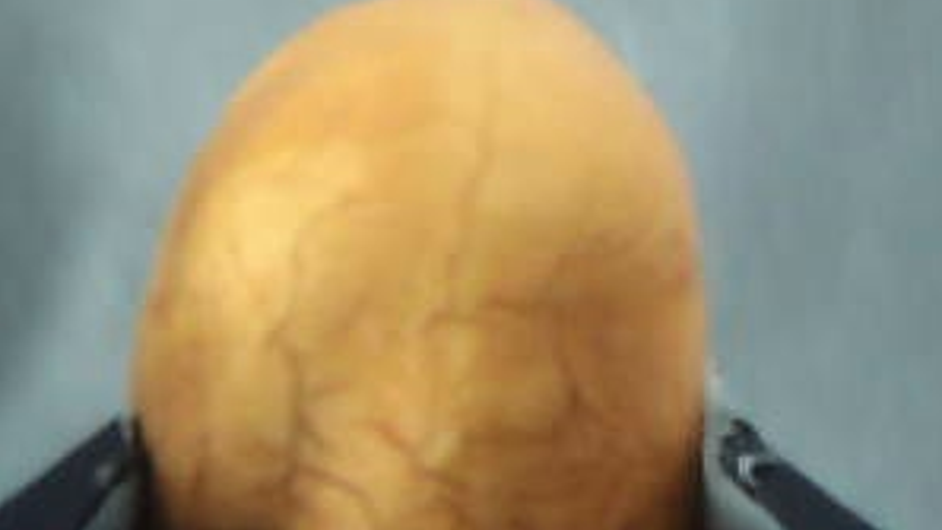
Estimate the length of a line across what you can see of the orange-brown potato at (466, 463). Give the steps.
True size ≈ 4.4 cm
Edge pixels: (146, 449), (694, 474)
Size in the image = √((694 - 146)² + (474 - 449)²) = 549 px
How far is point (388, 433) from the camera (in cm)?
10.1
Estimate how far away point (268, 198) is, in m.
0.112
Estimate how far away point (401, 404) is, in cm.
10.2
